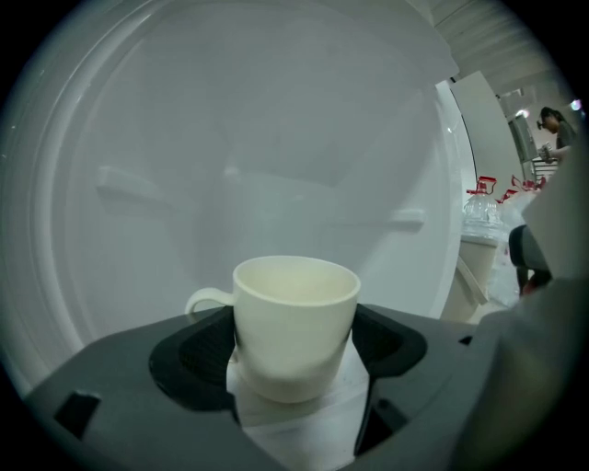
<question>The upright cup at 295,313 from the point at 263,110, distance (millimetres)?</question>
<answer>260mm</answer>
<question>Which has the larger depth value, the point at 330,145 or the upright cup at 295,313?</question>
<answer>the point at 330,145</answer>
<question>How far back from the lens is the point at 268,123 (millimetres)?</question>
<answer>177mm</answer>
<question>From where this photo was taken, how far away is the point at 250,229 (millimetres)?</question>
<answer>201mm</answer>
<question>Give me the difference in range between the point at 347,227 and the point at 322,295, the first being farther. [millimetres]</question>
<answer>109mm</answer>
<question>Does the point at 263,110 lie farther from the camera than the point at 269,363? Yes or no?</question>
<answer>yes</answer>
